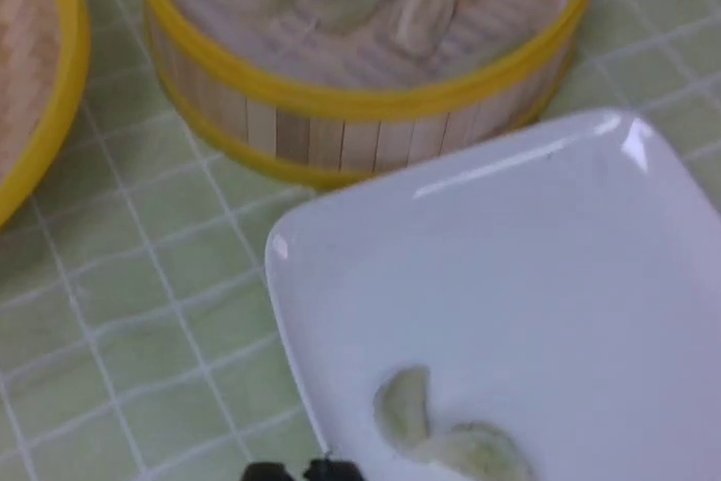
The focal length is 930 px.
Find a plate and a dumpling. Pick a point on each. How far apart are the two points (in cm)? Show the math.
Plate: at (532, 267), depth ≈ 49.4 cm
Dumpling: at (398, 399), depth ≈ 45.7 cm
Offset across the image ≈ 10.0 cm
Depth offset = 49.4 − 45.7 = 3.7 cm
Distance = √(offset across the image² + depth offset²) = √(10.0² + 3.7²) = 10.7 cm
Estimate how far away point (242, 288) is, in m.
0.495
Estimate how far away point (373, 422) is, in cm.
45.1
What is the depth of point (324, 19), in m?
0.537
